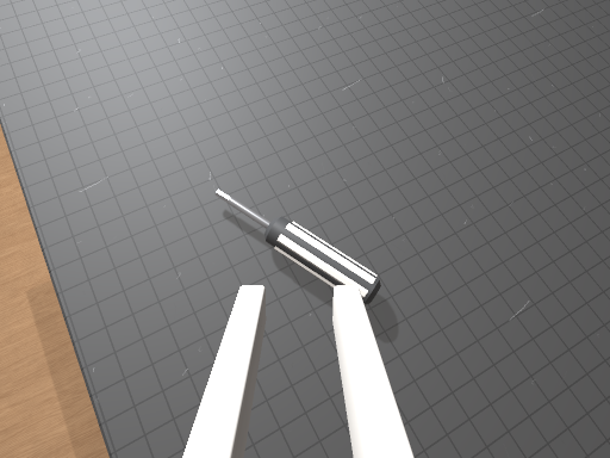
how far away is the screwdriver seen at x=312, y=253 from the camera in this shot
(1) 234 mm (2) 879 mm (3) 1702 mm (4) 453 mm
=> 1
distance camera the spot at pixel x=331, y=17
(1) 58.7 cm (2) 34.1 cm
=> 2
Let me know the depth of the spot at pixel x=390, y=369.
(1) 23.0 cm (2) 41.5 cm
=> 1
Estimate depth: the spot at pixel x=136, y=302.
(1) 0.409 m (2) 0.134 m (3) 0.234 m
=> 3
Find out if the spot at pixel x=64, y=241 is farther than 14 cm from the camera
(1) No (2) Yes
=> 2
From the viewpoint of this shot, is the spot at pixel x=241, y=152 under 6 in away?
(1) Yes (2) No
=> 2
